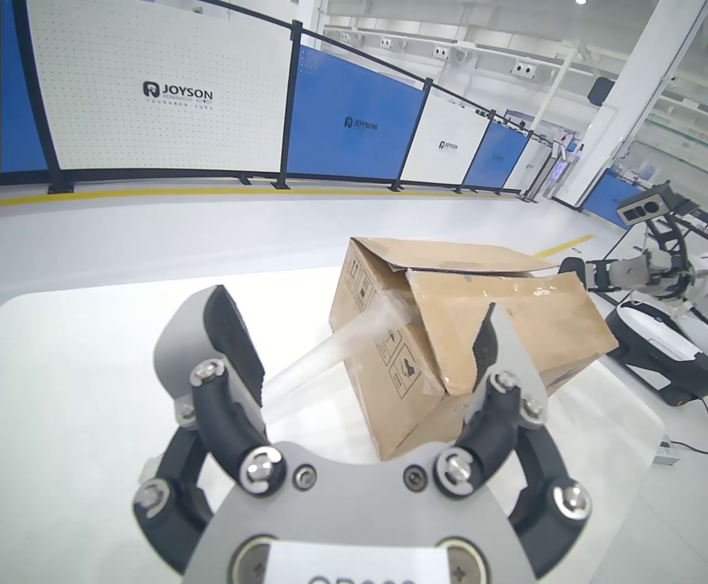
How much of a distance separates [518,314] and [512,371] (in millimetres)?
230

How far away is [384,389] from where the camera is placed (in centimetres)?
28.4

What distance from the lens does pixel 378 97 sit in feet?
7.715

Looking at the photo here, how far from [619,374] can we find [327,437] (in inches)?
84.17

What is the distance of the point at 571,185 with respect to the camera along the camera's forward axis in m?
5.599

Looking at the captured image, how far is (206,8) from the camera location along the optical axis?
1.399 metres

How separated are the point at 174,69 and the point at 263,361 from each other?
210.9 centimetres

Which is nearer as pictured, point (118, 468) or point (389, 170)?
point (118, 468)

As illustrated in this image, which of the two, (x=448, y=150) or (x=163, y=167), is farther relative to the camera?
(x=448, y=150)

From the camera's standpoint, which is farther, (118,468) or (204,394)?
(118,468)

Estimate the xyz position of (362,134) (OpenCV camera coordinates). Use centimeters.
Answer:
(1.0, -151.2, 249.3)

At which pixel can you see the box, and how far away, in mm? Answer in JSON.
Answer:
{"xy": [470, 327], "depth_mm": 252}

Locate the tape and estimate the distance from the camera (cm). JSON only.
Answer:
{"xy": [309, 360], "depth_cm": 26.4}

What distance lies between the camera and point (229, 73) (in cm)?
167.2

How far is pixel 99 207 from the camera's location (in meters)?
1.453

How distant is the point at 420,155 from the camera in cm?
305.2

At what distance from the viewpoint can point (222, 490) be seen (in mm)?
245

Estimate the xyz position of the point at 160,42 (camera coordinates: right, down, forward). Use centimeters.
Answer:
(-116.7, -143.8, 138.3)

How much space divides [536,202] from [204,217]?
5718mm
